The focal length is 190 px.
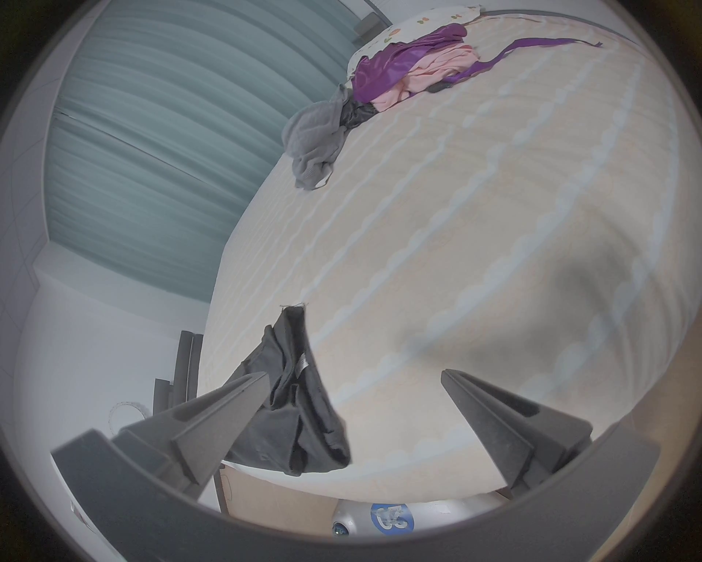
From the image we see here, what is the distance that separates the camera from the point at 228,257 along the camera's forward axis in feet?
3.359

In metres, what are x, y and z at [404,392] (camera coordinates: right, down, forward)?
(0.043, 0.088, 0.135)

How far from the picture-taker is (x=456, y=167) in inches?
6.49

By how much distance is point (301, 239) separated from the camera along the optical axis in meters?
0.348

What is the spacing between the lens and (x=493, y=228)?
125 millimetres

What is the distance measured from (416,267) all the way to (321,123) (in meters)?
0.415

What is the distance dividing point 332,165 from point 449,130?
26.5 centimetres

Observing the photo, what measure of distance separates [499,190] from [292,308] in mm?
270

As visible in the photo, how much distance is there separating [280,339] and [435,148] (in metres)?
0.321

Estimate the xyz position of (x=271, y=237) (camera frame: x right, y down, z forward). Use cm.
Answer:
(-21.9, -12.0, 49.3)

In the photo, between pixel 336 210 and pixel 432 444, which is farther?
pixel 336 210

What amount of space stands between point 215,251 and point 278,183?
5.004 ft

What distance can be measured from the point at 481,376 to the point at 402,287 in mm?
97

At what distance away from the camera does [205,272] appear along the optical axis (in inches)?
74.92

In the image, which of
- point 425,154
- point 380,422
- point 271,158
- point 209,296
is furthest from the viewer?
point 209,296

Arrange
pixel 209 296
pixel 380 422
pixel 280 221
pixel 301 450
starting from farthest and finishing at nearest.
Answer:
pixel 209 296 > pixel 280 221 > pixel 301 450 > pixel 380 422

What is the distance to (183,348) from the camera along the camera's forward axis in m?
1.747

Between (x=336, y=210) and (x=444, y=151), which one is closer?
(x=444, y=151)

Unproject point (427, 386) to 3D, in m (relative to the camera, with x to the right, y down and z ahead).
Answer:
(0.057, 0.078, 0.124)

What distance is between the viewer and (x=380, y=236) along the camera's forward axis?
21.1 cm

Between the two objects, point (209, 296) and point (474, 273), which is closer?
point (474, 273)

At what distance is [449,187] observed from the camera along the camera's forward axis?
16.4 centimetres

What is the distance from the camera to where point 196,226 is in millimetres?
1461
